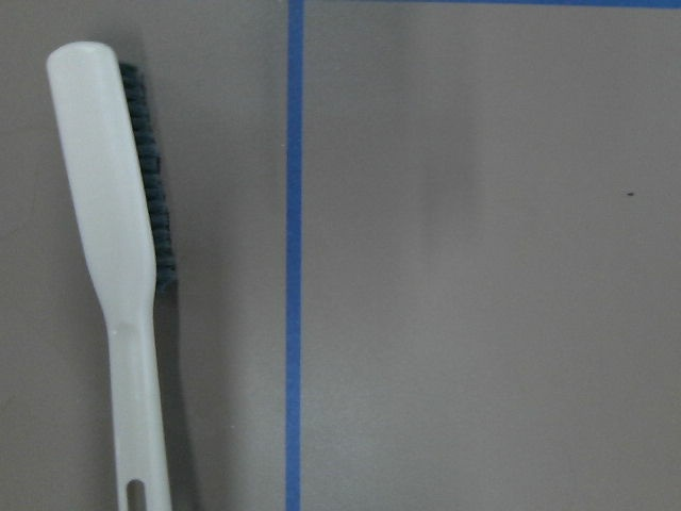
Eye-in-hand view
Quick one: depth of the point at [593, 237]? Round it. That's 13 in.
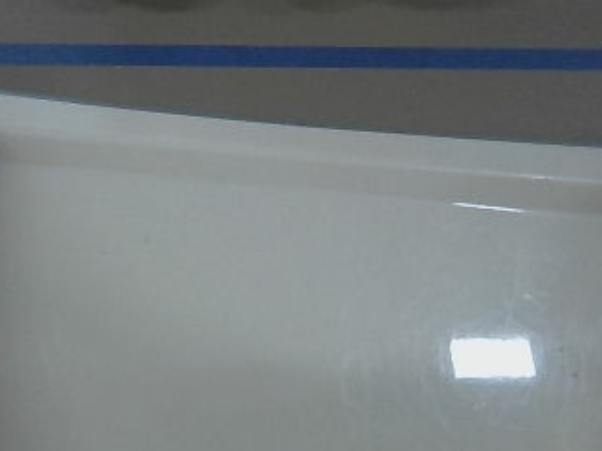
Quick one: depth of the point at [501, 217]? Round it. That's 10 in.
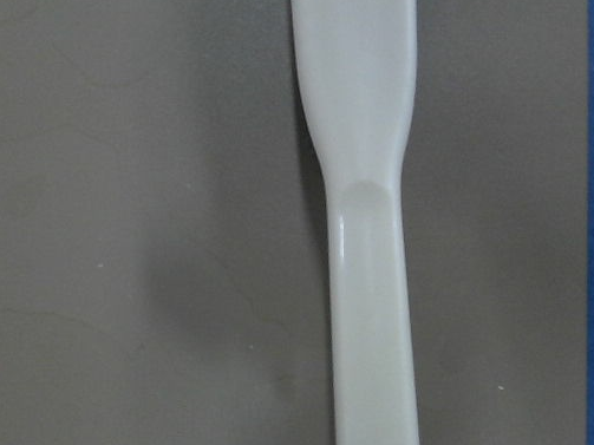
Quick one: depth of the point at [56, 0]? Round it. That's 9 in.
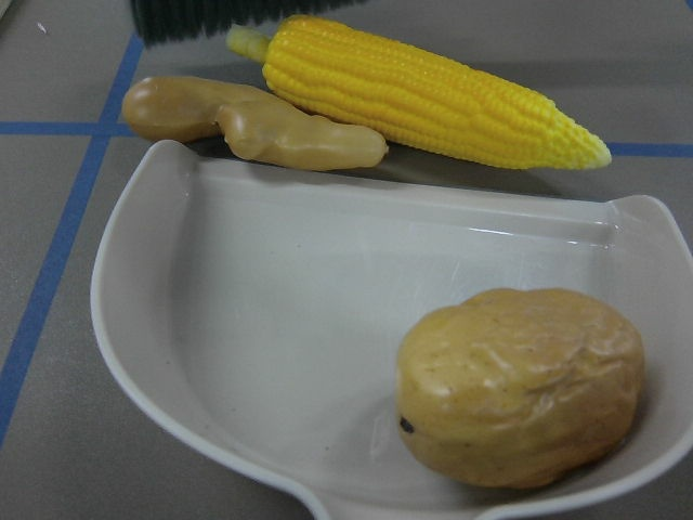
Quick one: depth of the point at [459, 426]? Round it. That's 6 in.
